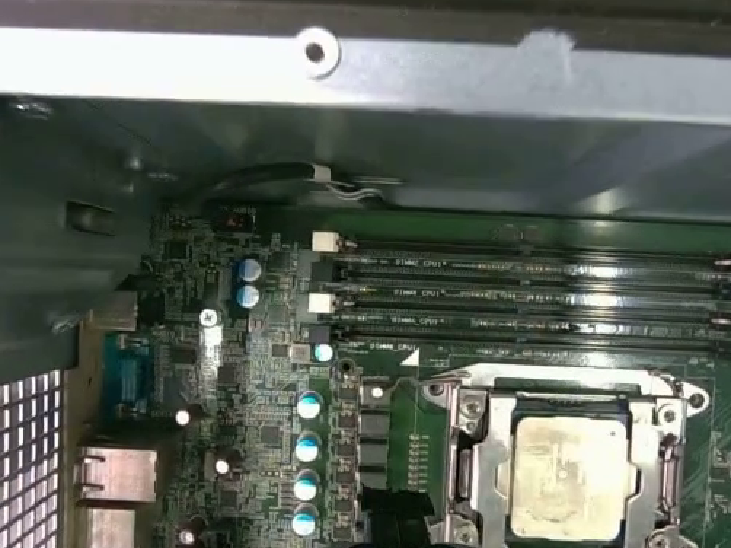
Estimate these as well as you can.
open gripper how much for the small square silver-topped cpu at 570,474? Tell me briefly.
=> The true width of the small square silver-topped cpu at 570,474 is 1.7 inches.
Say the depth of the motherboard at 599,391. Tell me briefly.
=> The camera sees the motherboard at 599,391 at a depth of 8.1 inches.
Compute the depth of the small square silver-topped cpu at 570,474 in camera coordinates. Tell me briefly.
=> Measured from the camera, the small square silver-topped cpu at 570,474 is 8.0 inches away.
